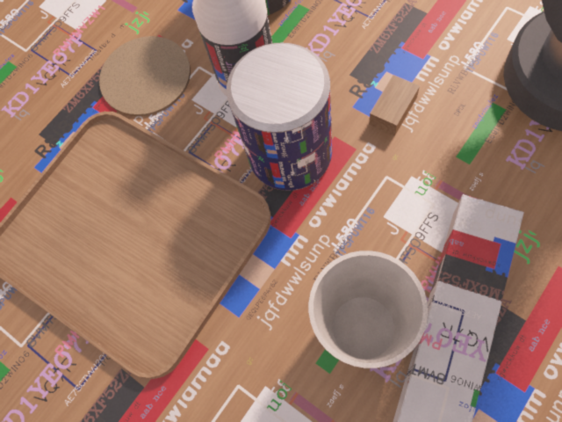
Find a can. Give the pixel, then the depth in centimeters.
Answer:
(283,114), 38.8 centimeters

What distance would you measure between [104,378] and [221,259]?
0.425ft

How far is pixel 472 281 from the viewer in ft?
1.328

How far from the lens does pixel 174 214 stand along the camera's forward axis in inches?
19.16

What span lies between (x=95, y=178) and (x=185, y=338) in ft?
0.556

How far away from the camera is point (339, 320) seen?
439 millimetres

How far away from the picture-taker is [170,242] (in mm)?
478

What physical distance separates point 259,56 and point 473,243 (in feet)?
0.678

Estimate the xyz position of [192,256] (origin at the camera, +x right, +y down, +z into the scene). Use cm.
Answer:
(-7.3, 3.8, 47.1)

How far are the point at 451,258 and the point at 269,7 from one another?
0.295 m

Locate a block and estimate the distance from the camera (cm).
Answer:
(393, 105), 48.6 cm

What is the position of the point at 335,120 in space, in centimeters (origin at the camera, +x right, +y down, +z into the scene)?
(4.9, -8.2, 50.8)

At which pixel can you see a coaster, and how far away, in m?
(145, 76), 0.541 m

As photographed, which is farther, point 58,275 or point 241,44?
point 58,275

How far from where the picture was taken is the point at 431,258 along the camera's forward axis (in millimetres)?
454

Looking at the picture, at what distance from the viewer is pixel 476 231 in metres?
0.418

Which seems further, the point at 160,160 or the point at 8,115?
the point at 8,115

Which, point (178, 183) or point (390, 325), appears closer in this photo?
point (390, 325)

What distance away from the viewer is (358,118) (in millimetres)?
506

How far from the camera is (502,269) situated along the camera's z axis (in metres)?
0.406

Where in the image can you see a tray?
(131, 242)
